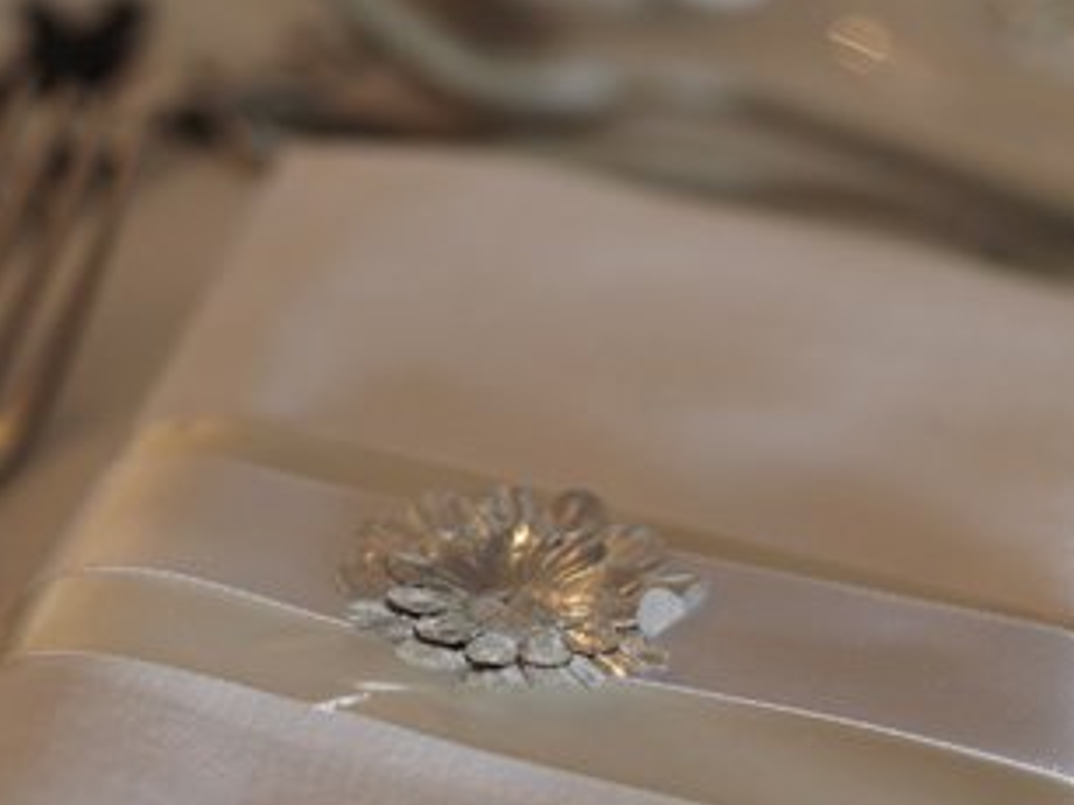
Length of the jeweled brooch at column 519, row 586 (centimeters)? Number only.
3.8
How far is the jeweled brooch at column 519, row 586 from me, looking through this camera (centimeters)? Number only.
41.6
Estimate the camera's range to the satin ribbon at column 708, row 726. I need it in centimeters. Number only.
40.4
